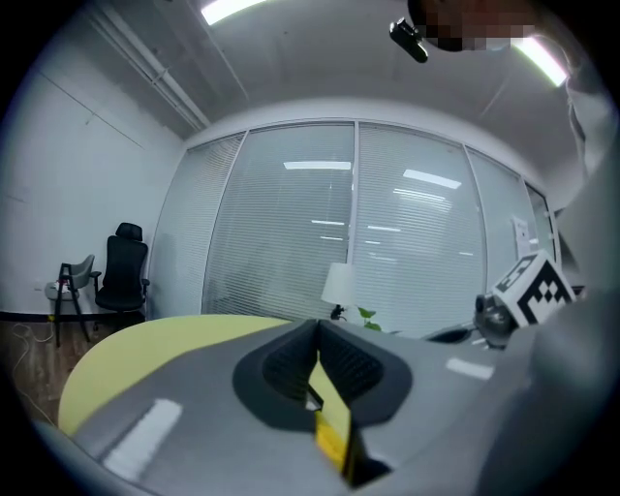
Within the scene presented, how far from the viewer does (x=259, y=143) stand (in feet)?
3.928

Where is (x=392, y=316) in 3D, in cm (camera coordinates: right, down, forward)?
(49.4, 42.7, 78.9)

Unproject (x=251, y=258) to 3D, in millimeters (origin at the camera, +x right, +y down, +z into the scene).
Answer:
(-439, 78, 999)

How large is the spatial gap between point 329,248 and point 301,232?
21.6 cm

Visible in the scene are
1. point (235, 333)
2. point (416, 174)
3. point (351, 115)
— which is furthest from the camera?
point (351, 115)

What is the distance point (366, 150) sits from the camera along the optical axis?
1.015 metres

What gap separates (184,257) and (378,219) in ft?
5.432

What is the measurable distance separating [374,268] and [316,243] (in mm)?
401

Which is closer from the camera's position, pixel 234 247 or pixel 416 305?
pixel 416 305

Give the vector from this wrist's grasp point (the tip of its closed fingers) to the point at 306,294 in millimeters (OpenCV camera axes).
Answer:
(-47, 242, 788)

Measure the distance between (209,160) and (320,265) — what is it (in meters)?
1.645

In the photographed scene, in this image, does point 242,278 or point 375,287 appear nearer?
point 375,287

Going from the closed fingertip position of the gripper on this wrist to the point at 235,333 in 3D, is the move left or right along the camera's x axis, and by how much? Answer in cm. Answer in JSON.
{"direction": "left", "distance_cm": 34.6}

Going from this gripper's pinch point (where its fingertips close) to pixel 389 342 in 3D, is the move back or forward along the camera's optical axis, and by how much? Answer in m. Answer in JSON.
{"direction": "back", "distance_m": 0.048}

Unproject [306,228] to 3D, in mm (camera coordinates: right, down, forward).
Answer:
(-41, -130, 974)

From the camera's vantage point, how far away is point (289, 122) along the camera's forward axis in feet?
3.824

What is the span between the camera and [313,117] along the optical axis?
1.138 meters

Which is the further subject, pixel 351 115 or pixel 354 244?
pixel 351 115

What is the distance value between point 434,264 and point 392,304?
38.9 centimetres

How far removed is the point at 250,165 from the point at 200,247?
85.4 centimetres

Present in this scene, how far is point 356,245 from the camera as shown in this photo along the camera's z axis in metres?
0.904

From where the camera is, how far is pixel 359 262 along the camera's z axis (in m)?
0.882

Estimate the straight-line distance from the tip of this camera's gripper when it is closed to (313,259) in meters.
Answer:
0.820

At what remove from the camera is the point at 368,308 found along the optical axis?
2.703 ft

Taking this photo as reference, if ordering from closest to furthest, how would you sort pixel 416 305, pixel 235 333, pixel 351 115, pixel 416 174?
pixel 235 333 → pixel 416 305 → pixel 416 174 → pixel 351 115

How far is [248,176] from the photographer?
3.726ft

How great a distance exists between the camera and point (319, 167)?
104.5 cm
